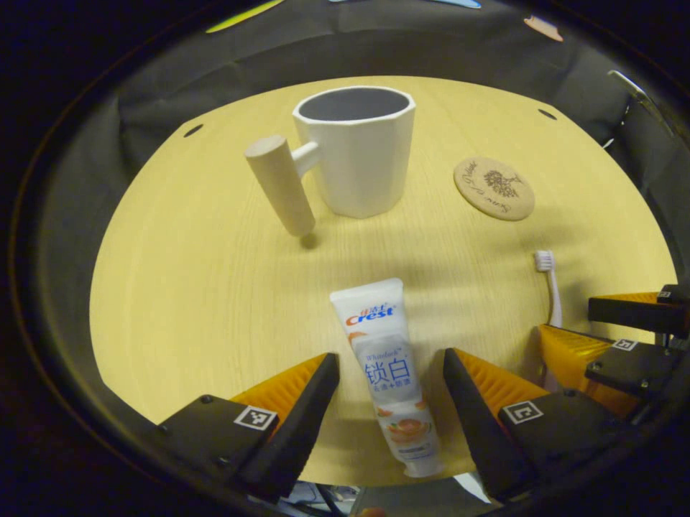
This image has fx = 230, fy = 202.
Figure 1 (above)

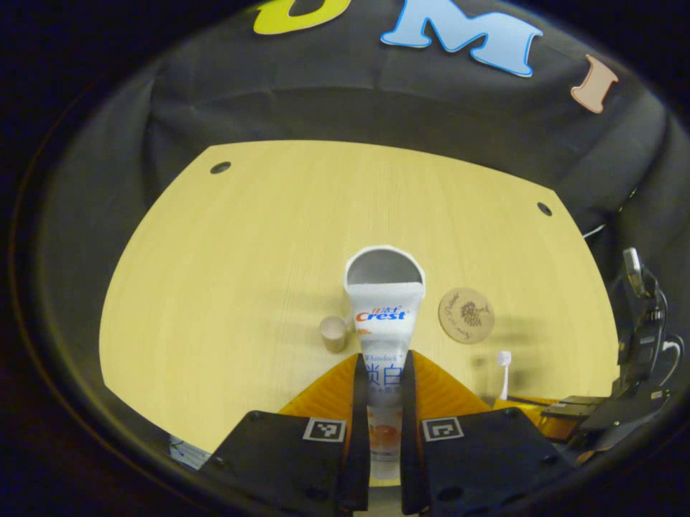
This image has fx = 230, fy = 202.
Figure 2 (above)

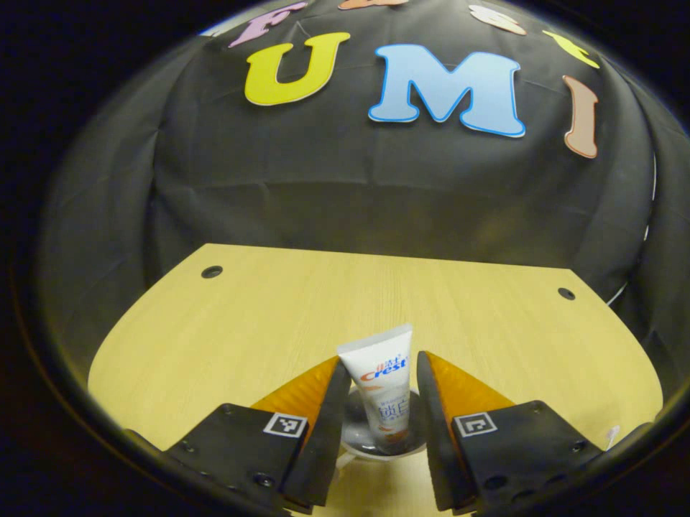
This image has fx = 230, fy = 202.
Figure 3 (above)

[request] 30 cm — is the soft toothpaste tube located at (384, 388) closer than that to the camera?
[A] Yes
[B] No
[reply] [A]
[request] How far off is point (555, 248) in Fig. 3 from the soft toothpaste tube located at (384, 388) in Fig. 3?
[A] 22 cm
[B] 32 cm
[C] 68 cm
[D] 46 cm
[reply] [C]
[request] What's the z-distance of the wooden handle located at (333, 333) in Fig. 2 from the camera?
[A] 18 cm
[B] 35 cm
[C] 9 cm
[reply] [A]
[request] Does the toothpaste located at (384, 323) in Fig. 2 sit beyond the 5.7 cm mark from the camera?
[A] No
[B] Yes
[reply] [B]
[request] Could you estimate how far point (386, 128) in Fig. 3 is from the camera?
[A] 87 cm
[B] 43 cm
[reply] [B]
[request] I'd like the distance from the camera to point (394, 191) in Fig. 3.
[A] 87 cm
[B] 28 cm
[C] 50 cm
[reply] [C]
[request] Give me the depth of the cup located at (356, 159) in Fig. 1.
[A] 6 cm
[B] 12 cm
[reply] [B]
